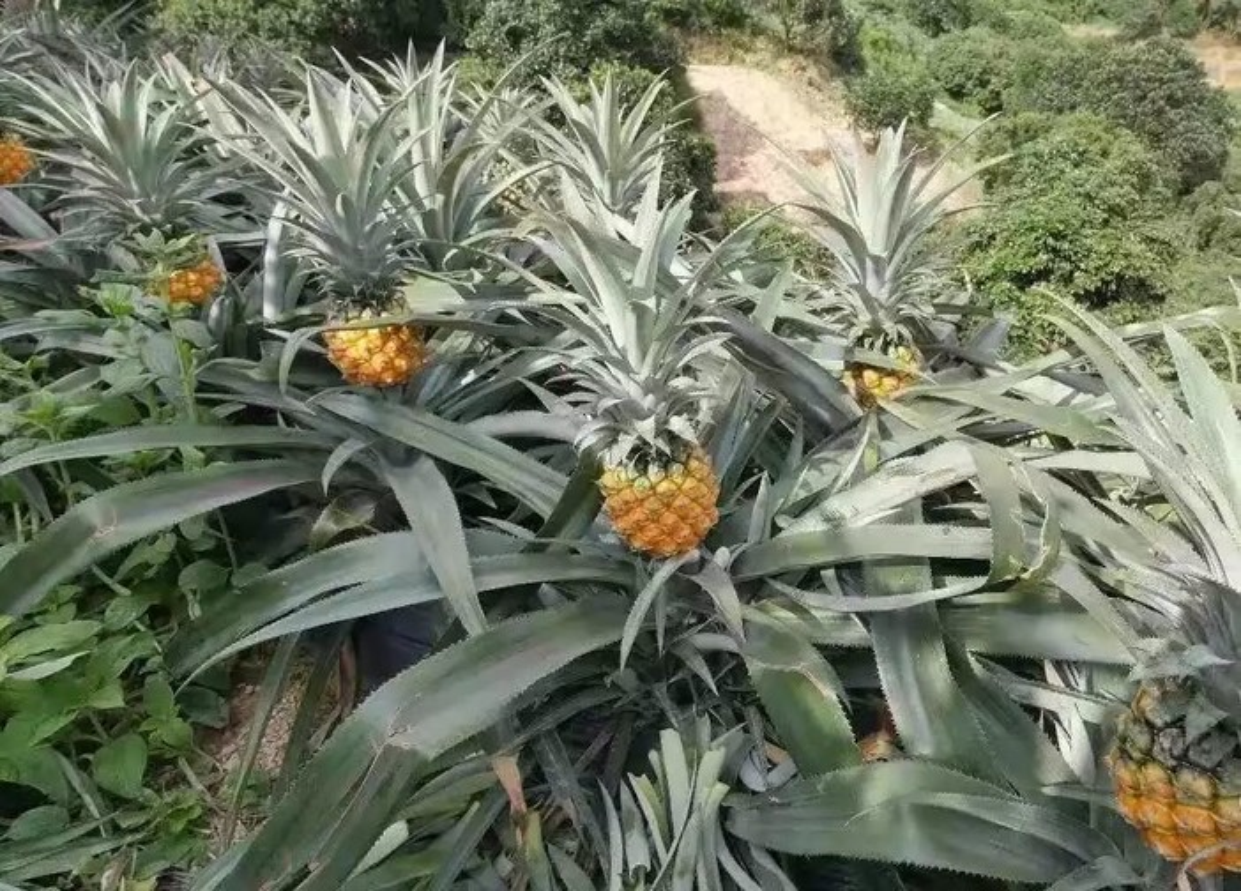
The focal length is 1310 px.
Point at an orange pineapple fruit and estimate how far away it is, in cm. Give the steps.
Position in the image: (662, 501)
Endpoints: (603, 504), (718, 497)
Span in the image = √((718 − 603)² + (504 − 497)²) = 115 px
True span ≈ 10.2 cm
Distance from the camera = focal length × true span / span in the image = 1310 × 10.2 / 115 = 116.2 cm
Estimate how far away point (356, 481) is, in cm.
139.7
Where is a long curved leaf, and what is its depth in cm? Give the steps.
Position in the image: (456, 448)
Endpoints: (327, 395), (559, 492)
Span in the image = √((559 − 327)² + (492 − 395)²) = 251 px
True span ≈ 25.2 cm
Distance from the camera = focal length × true span / span in the image = 1310 × 25.2 / 251 = 131.5 cm
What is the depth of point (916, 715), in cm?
107.7
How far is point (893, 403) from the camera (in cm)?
133.8
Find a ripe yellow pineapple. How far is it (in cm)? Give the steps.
Position in the image: (639, 365)
Endpoints: (593, 191), (674, 555)
Span in the image = √((674 − 593)² + (555 − 191)²) = 373 px
True span ≈ 33.7 cm
Distance from the camera = focal length × true span / span in the image = 1310 × 33.7 / 373 = 118.4 cm
